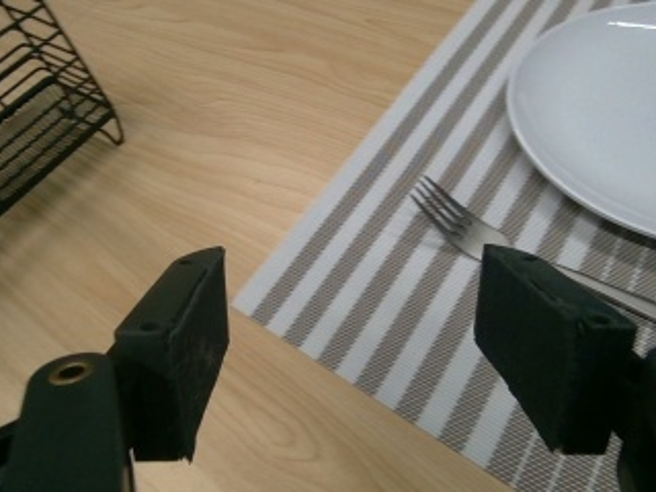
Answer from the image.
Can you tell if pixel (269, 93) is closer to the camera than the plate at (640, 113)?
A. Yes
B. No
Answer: B
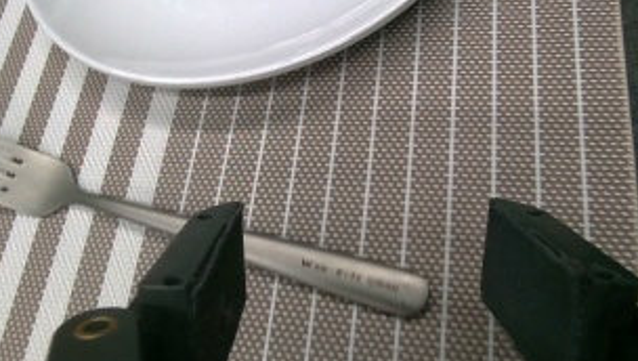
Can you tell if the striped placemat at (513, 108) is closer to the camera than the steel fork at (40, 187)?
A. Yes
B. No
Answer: A
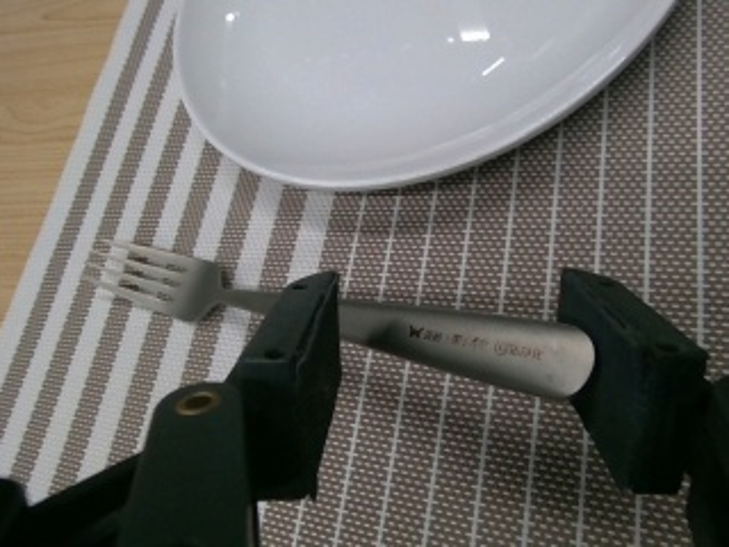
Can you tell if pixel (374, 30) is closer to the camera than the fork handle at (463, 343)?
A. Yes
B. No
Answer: B
